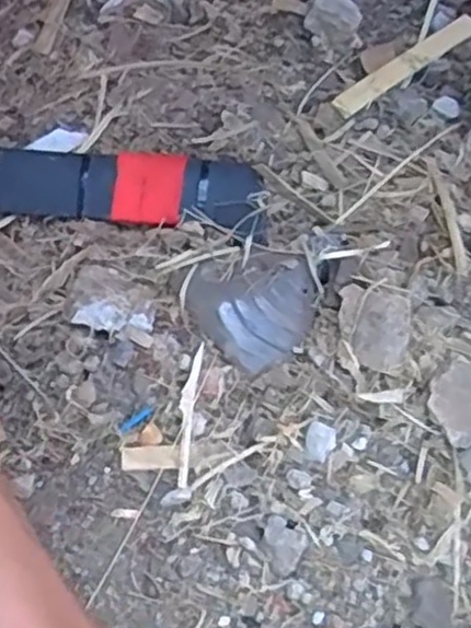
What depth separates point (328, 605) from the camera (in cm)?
41.1

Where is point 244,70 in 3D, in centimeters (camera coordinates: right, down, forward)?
(0.9, -22.5, 70.4)

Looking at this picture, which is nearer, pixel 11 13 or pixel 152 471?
pixel 152 471

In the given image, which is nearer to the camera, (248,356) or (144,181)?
(248,356)

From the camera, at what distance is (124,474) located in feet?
1.513

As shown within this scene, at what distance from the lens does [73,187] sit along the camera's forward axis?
1.906 feet

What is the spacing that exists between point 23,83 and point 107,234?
0.238m

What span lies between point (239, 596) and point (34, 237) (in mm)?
303

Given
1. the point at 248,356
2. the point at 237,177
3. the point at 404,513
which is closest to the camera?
the point at 404,513

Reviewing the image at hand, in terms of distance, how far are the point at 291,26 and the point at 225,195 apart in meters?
0.265

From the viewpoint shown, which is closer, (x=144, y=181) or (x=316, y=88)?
(x=144, y=181)

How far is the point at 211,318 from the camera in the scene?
1.668 feet

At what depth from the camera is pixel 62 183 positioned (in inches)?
22.86

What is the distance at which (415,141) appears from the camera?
62.5 cm

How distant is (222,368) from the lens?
50.5 cm

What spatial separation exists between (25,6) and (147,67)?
0.164 m

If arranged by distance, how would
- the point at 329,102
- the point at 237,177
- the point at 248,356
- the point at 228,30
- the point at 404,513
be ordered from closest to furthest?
the point at 404,513 → the point at 248,356 → the point at 237,177 → the point at 329,102 → the point at 228,30

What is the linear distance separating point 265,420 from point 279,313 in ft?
0.238

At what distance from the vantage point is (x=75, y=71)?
2.326ft

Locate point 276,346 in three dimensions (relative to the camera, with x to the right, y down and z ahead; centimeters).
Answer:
(2.7, 2.1, 50.2)

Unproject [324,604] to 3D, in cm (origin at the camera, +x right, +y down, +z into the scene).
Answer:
(4.8, 15.6, 41.2)

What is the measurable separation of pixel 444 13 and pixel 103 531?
1.894 ft

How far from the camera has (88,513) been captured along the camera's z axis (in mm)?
451
